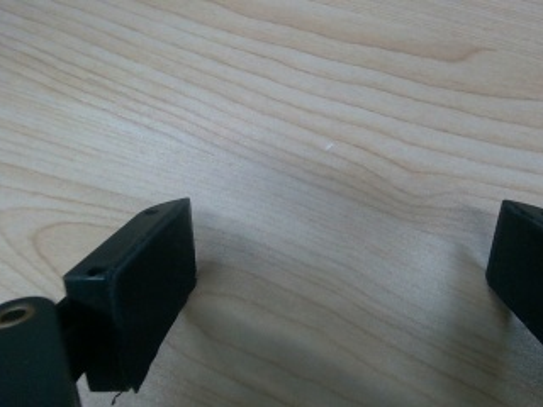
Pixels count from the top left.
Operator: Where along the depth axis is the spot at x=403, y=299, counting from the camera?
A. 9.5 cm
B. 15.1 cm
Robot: A. 9.5 cm
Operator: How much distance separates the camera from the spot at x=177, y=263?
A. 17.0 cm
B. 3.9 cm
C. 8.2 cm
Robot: C. 8.2 cm
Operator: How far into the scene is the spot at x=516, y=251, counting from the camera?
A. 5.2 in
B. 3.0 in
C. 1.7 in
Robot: B. 3.0 in
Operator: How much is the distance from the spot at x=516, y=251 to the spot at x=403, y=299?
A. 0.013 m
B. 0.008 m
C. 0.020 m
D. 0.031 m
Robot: D. 0.031 m
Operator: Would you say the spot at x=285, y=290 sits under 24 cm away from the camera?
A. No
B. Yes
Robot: B. Yes
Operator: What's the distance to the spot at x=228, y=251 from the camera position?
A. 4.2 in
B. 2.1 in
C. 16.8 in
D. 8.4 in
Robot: A. 4.2 in
